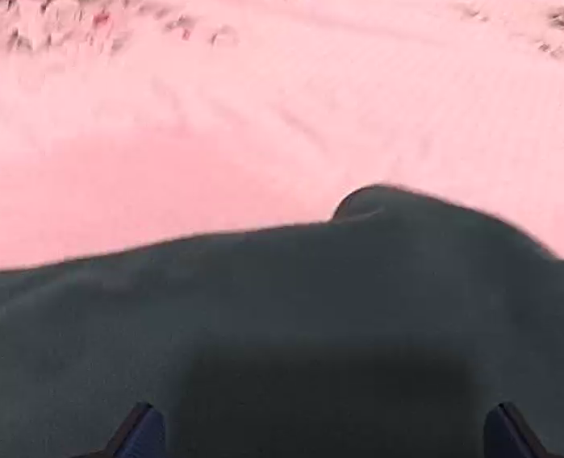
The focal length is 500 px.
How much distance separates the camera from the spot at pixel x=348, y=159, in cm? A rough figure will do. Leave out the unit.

24

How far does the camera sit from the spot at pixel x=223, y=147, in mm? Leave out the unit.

249

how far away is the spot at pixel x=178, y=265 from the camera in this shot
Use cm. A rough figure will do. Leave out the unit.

18

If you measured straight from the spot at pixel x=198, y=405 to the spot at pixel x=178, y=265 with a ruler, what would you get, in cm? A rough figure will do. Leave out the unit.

6

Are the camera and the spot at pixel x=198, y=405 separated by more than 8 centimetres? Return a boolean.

True

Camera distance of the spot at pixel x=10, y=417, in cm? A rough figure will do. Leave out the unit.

14

